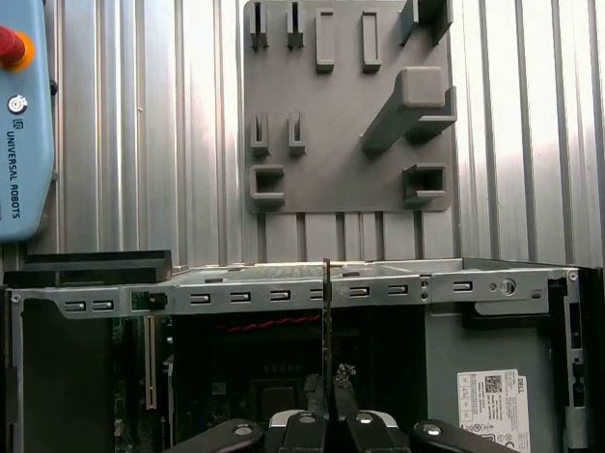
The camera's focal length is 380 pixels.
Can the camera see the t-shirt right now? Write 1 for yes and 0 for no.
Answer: 0
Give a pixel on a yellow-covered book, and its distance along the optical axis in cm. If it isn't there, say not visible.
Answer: not visible
